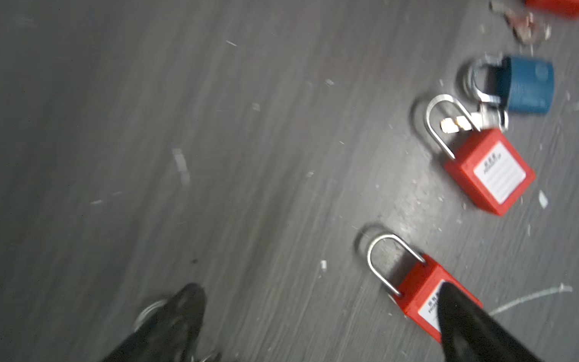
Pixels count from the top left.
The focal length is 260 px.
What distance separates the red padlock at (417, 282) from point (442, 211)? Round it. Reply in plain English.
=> About 5 cm.
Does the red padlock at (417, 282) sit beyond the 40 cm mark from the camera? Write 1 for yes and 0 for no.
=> 0
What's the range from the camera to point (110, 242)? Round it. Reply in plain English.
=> Close to 19 cm.
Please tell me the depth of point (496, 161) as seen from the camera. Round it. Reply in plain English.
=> 16 cm from the camera.
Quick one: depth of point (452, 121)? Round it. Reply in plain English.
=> 17 cm, roughly.
